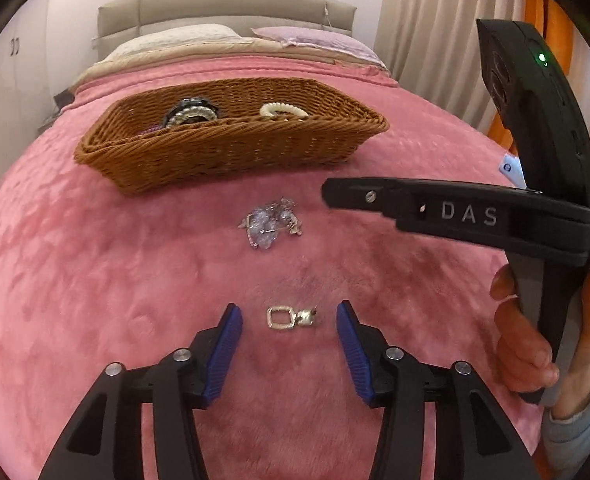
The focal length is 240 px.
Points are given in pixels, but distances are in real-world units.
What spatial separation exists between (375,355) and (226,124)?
6.42 inches

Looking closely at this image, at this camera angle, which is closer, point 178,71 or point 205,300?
point 205,300

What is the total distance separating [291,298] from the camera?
0.436 ft

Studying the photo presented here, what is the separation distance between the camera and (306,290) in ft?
0.45

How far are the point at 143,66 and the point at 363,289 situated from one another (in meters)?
1.15

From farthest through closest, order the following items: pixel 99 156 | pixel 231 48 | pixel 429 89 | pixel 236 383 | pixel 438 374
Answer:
pixel 429 89 > pixel 231 48 > pixel 99 156 > pixel 236 383 > pixel 438 374

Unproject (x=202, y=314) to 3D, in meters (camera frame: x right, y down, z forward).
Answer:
(-0.049, 0.039, 0.117)

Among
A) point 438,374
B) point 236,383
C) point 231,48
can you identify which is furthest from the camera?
point 231,48

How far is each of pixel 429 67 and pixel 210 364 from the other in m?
2.20

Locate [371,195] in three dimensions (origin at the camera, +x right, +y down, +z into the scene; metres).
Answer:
(0.038, -0.023, 0.115)

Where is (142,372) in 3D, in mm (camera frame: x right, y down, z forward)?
(-51, 44, 60)

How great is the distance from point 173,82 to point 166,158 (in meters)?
0.63

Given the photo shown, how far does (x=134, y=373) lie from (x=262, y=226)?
0.12 m

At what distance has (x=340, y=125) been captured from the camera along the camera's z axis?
7.06 inches

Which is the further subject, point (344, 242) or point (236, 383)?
point (344, 242)

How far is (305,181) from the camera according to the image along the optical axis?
0.21 metres

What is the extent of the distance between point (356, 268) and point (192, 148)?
0.14m

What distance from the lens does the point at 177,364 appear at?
2.50 inches

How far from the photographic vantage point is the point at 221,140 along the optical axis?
15.9cm

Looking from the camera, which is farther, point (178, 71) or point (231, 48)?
point (231, 48)

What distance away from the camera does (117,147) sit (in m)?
0.12

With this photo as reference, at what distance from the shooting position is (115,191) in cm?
17.4

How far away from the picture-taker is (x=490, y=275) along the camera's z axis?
0.17 m
